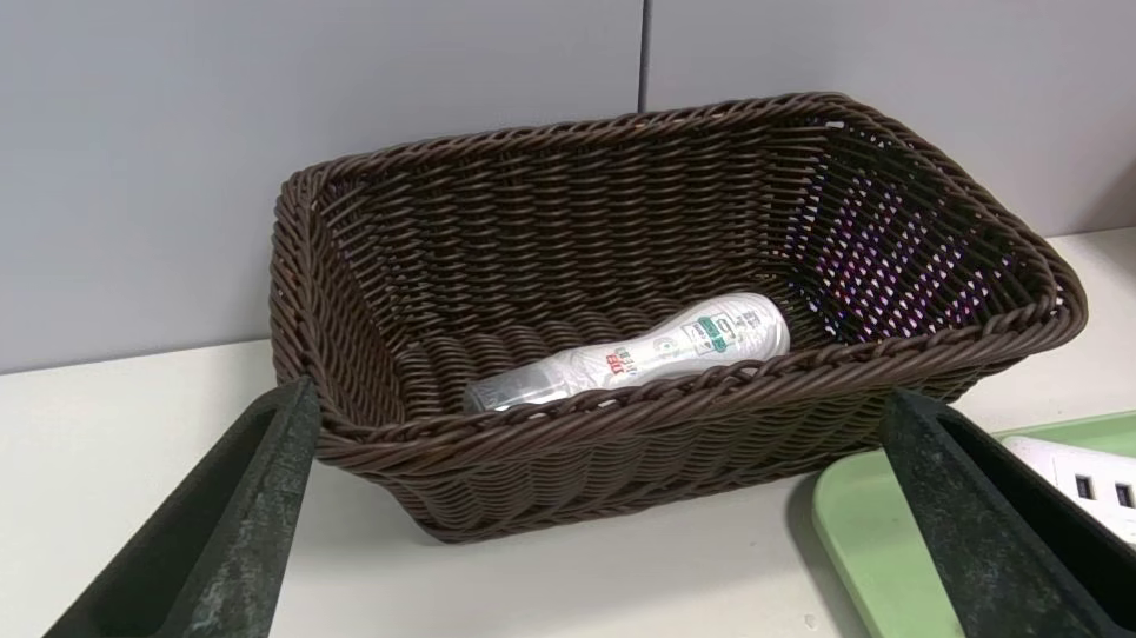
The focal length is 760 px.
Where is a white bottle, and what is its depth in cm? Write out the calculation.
Pixel: (633, 353)
Edges: (470, 383), (784, 319)
Apparent size = sqrt((784 - 470)^2 + (383 - 319)^2) = 320 px
Actual size ≈ 14.7 cm
Distance = focal length * actual size / apparent size = 760 * 14.7 / 320 = 34.9 cm
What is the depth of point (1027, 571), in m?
0.083
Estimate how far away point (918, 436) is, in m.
0.106
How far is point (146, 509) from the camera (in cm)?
35.3
